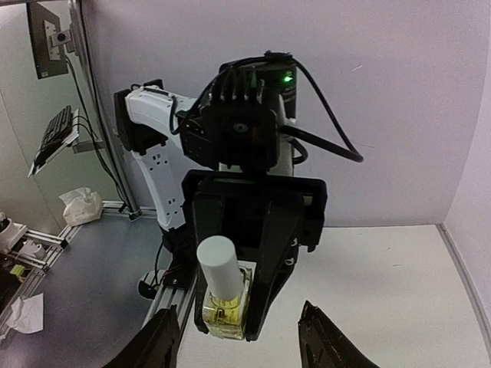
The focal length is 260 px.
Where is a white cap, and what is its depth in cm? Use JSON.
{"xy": [217, 257], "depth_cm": 9.9}
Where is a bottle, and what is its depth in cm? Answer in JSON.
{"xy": [225, 303], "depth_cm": 11.2}
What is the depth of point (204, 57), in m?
0.57
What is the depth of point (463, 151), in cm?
55.9
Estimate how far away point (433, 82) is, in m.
0.49
